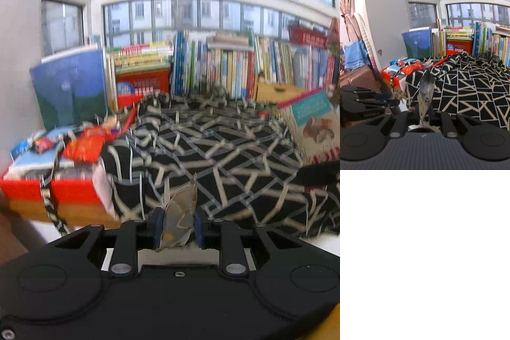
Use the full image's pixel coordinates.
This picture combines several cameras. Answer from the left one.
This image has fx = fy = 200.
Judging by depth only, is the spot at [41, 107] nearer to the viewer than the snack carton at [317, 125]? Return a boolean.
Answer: false
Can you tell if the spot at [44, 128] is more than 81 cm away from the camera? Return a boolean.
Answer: false
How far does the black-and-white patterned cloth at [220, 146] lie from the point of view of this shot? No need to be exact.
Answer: 46 cm
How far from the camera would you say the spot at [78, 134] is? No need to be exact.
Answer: 37 cm
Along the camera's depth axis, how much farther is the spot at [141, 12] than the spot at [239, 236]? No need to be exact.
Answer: 69 cm
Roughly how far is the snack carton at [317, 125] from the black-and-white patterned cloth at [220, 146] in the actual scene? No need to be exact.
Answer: 34 cm
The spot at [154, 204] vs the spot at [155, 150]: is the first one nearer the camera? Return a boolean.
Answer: true
